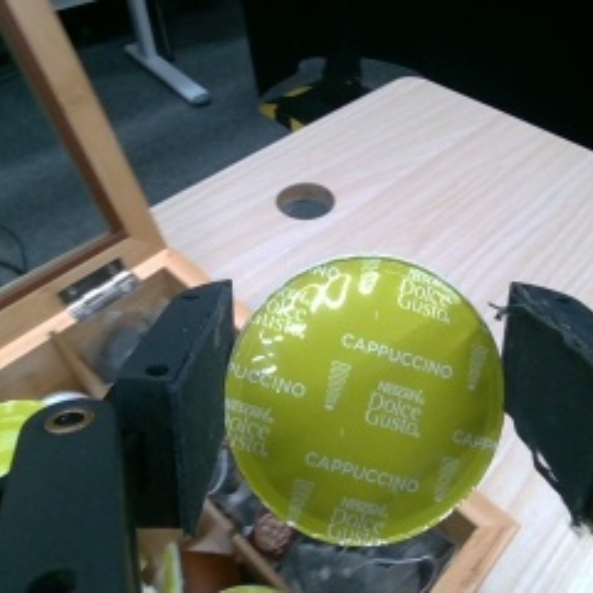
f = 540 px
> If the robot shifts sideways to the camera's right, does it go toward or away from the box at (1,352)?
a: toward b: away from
b
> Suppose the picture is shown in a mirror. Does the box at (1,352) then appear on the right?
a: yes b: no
a
